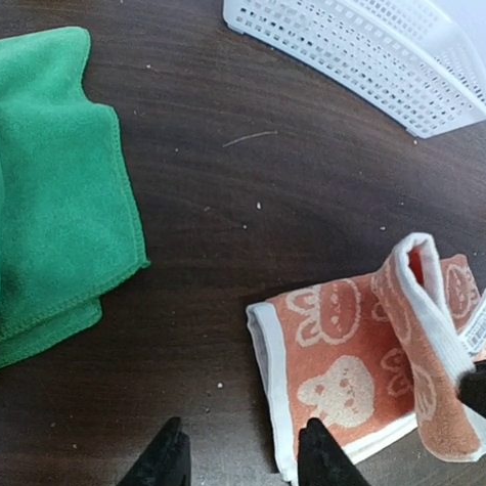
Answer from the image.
Q: Suppose a robot must pull the green towel at (24, 225), not push it, so it ends up further off-centre in the image. Which side of the green towel at (24, 225) should the gripper hold, right or left?
A: left
Q: Which side of the image centre is crowded by the green towel at (24, 225), left or right?
A: left
Q: In a list sorted by decreasing x-coordinate, would an object exactly at the image centre come after or before the orange towel at (340, 345)?
A: after
